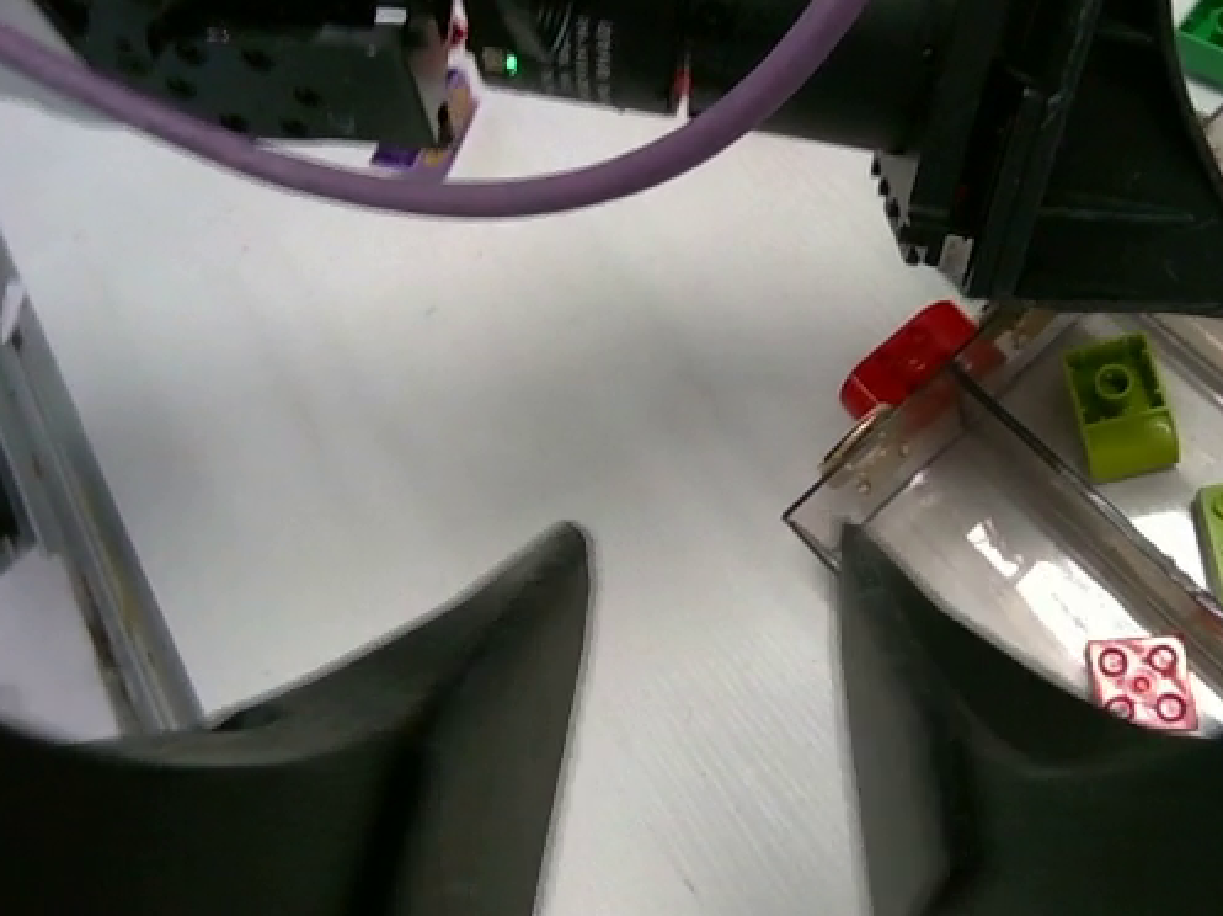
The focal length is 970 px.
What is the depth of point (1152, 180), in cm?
23.0
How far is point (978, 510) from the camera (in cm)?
37.9
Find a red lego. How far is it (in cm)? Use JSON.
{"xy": [1138, 670], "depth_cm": 32.6}
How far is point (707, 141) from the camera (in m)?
0.19
